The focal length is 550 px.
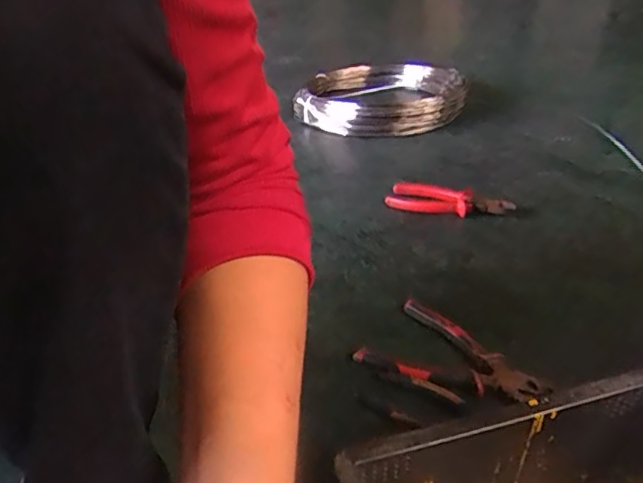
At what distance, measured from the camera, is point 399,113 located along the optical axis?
1.118m

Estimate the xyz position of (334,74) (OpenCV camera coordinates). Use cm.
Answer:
(3.1, -40.0, 131.8)

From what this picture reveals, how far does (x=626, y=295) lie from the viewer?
0.725 m

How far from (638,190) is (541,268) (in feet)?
0.947

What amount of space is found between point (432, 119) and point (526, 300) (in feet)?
1.788

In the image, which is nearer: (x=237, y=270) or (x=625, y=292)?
(x=237, y=270)

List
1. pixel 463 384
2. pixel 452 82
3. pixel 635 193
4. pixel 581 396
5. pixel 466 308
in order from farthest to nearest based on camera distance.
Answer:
pixel 452 82, pixel 635 193, pixel 466 308, pixel 463 384, pixel 581 396

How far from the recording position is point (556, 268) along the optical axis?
722 millimetres

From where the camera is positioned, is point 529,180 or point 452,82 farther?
point 452,82

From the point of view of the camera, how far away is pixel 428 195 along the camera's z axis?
0.885 m

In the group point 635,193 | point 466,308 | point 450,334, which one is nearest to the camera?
point 450,334

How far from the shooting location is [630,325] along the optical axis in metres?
0.741

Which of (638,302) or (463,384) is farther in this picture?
(638,302)

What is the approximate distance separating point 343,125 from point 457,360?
26.96 inches

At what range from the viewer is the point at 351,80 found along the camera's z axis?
4.292 feet

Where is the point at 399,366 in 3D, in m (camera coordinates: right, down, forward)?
(0.079, 0.128, 0.568)

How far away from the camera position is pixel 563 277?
708 millimetres

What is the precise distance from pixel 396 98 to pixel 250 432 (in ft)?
3.611

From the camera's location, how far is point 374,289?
0.698 m

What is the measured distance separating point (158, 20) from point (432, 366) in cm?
46.7

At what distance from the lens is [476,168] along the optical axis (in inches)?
37.60

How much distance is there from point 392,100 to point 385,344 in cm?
74.0

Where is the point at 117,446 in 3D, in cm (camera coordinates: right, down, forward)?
(-10.2, 10.3, 27.0)
